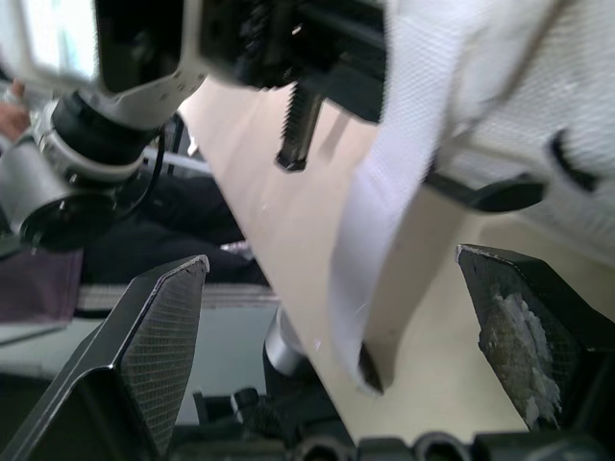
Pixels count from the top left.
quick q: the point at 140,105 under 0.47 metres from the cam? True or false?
True
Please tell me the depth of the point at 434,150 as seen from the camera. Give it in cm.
7.7 centimetres
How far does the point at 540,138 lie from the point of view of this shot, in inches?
2.4 inches
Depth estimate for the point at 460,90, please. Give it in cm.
6.6 centimetres
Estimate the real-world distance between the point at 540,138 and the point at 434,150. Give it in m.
0.020 metres
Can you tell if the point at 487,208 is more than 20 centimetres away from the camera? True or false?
False
